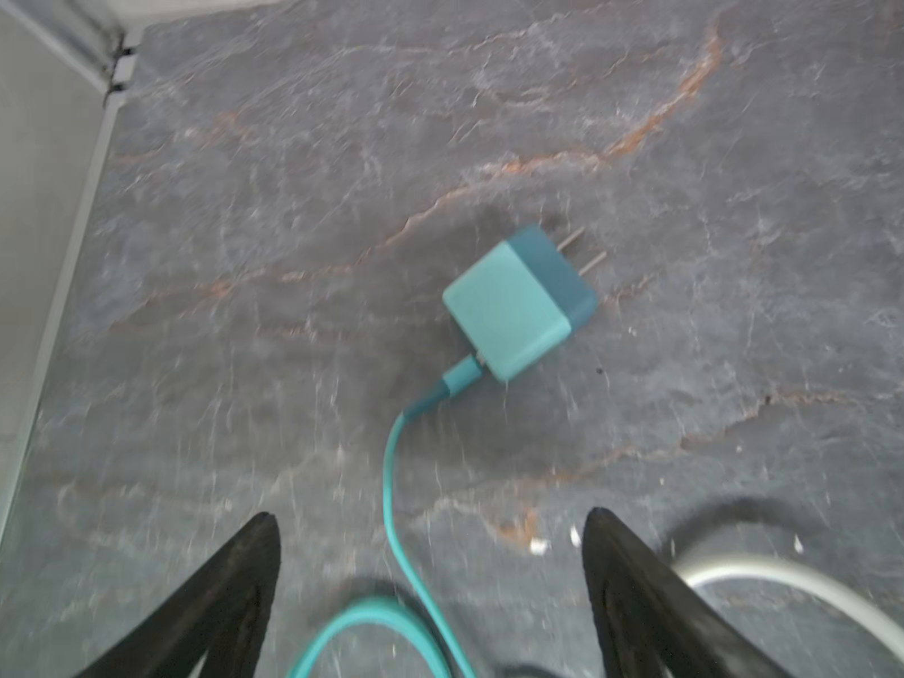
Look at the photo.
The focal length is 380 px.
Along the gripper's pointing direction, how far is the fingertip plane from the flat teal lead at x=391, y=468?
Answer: Approximately 2.2 in.
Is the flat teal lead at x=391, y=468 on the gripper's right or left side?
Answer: Left.
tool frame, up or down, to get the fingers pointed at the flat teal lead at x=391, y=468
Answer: Down.
